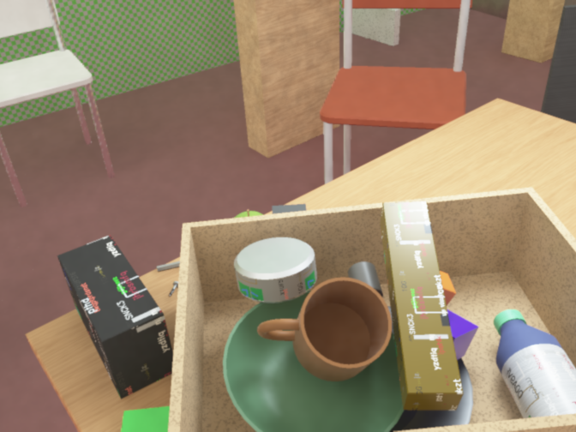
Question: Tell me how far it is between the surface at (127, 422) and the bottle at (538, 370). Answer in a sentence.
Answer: As the crow flies, the surface at (127, 422) to the bottle at (538, 370) is 38.0 centimeters.

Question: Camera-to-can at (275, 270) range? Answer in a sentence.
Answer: Seen from the camera, the can at (275, 270) lies at a depth of 58.3 centimeters.

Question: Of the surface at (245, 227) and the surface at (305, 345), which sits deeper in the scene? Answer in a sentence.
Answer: For the surface at (245, 227) versus the surface at (305, 345), the deeper object is the surface at (245, 227).

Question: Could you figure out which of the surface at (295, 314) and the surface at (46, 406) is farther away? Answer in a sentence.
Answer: Of the surface at (295, 314) and the surface at (46, 406), the more remote from the camera is the surface at (46, 406).

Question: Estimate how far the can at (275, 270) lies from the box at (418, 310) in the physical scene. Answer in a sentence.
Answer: The straight-line distance between the box at (418, 310) and the can at (275, 270) is 14.2 centimeters.

